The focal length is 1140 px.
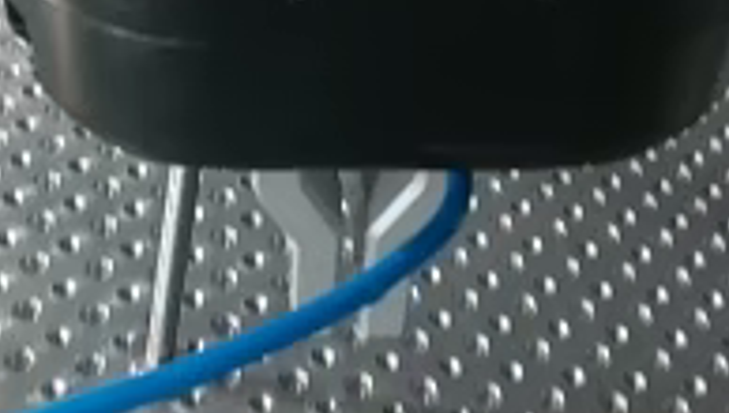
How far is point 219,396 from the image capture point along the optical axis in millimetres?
324

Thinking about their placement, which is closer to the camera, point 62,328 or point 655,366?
point 62,328

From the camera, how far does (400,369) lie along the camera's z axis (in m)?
0.348

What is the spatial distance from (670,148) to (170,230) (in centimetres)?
25.1

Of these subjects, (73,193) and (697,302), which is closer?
(73,193)

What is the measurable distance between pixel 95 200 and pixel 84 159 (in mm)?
22

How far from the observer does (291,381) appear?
339 mm

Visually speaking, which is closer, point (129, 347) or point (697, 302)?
point (129, 347)

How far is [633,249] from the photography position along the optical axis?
418 millimetres

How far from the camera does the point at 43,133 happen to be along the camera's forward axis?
39.7 centimetres

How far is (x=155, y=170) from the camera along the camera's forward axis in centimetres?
39.5

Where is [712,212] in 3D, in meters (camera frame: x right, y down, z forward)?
(0.130, 0.003, 0.445)

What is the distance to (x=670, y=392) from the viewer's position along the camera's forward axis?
1.204ft

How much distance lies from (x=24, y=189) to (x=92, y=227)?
0.027 m

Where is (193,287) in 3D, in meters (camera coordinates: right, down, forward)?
(-0.054, 0.025, 0.356)

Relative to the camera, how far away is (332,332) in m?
0.353

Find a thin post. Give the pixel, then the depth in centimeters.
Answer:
(167, 268), 29.7 centimeters

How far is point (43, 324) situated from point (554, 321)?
0.165 meters
